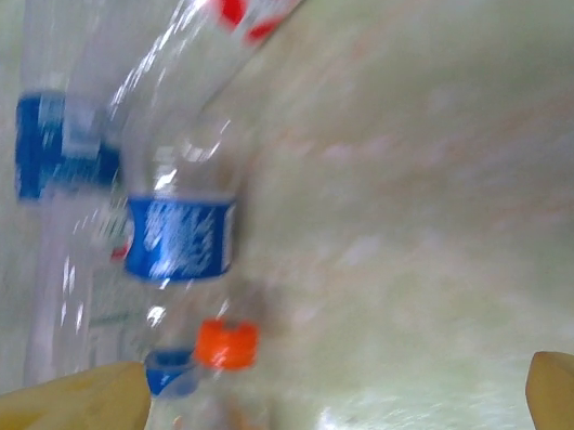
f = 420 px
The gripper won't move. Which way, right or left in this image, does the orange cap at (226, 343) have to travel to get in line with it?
right

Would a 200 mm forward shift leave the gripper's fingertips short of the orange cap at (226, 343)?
nope

